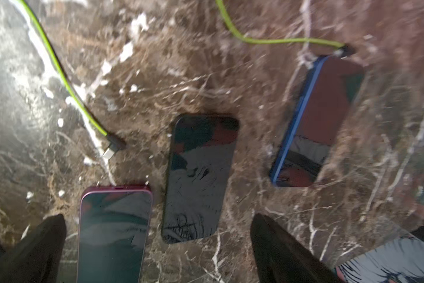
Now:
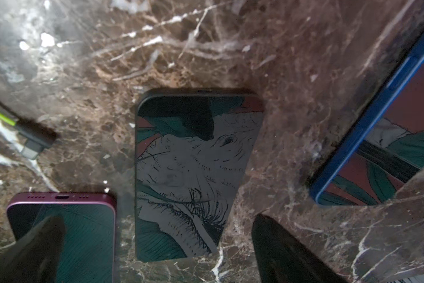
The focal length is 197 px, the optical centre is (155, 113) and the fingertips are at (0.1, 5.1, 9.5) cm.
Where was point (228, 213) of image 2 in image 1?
[222, 200]
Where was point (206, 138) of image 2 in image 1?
[209, 144]
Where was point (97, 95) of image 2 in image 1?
[152, 117]
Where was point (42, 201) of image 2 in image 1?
[108, 190]
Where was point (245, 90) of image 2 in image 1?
[228, 114]
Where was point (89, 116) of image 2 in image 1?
[146, 130]
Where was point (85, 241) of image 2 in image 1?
[127, 228]
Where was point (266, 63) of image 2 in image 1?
[237, 99]
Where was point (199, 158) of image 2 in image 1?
[206, 157]
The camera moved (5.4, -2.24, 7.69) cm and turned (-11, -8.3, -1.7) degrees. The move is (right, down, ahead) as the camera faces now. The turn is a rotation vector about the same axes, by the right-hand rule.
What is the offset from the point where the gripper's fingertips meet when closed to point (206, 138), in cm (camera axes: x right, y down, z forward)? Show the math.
Match in image 1: (209, 144)
Lens distortion: small
Without the rotation = (209, 144) rotated by (11, 8.3, 1.7) degrees = (240, 109)
Disparity in x = 240 − 206 = 34 px
Pixels from centre = 240 − 155 = 85 px
Depth = (focal length × move right − pixels from centre × move ahead) ÷ disparity = (197 × 5.4 − 85 × 7.69) ÷ 34 = (1063.8 − 653.65) ÷ 34 = 410.15 ÷ 34 = 12.1 cm
Right of the camera = (x − centre x) × depth ÷ focal length = (206 − 155) × 12.1 ÷ 197 = 3.1 cm
Down from the camera = (y − centre y) × depth ÷ focal length = (138 − 113) × 12.1 ÷ 197 = 1.5 cm
From the fingertips = (right, down, depth) − fingertips = (3.1, 1.5, 12.1) − (0.1, 5.1, 9.5) = (3.0, -3.6, 2.6) cm
Is that point where the fingertips would close? no
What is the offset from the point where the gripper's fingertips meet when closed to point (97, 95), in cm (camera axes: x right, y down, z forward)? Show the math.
Match in image 1: (152, 117)
Lens distortion: small
Without the rotation = (152, 117) rotated by (11, 8.3, 1.7) degrees = (181, 79)
Disparity in x = 181 − 97 = 84 px
Pixels from centre = 181 − 155 = 26 px
Depth = (focal length × move right − pixels from centre × move ahead) ÷ disparity = (197 × 5.4 − 26 × 7.69) ÷ 84 = (1063.8 − 199.94) ÷ 84 = 863.86 ÷ 84 = 10.3 cm
Right of the camera = (x − centre x) × depth ÷ focal length = (97 − 155) × 10.3 ÷ 197 = -3.0 cm
Down from the camera = (y − centre y) × depth ÷ focal length = (95 − 113) × 10.3 ÷ 197 = -0.9 cm
From the fingertips = (right, down, depth) − fingertips = (-3.0, -0.9, 10.3) − (0.1, 5.1, 9.5) = (-3.1, -6.0, 0.8) cm
Is that point where the fingertips would close? no
